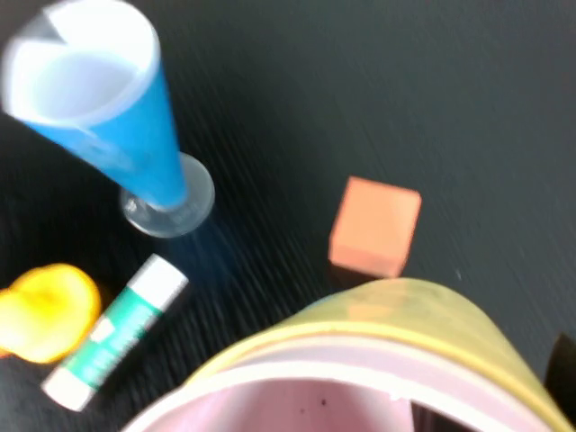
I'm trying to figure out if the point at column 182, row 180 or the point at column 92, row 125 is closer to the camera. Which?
The point at column 92, row 125 is nearer.

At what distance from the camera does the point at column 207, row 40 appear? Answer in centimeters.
I'd estimate 34.4 cm.

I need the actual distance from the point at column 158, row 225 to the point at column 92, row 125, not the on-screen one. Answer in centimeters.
Best guess: 11.9 cm.

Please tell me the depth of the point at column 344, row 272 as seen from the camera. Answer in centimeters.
28.8 cm from the camera.

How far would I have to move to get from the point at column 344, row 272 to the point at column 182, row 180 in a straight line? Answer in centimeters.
Close to 9.8 cm.

